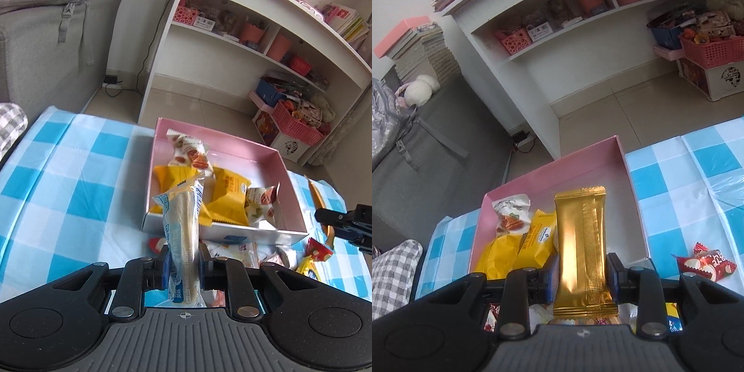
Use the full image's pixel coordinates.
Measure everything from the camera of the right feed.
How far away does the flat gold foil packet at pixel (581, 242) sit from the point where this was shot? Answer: about 134 mm
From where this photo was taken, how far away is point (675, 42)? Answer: about 793 mm
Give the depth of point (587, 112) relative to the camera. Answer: about 1176 mm
